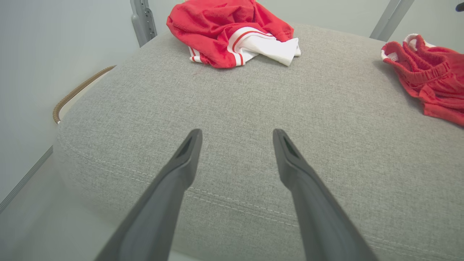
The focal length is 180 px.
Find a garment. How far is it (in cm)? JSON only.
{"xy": [229, 31], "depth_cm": 27.2}
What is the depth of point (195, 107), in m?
0.219
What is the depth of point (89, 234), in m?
0.423
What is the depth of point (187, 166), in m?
0.080
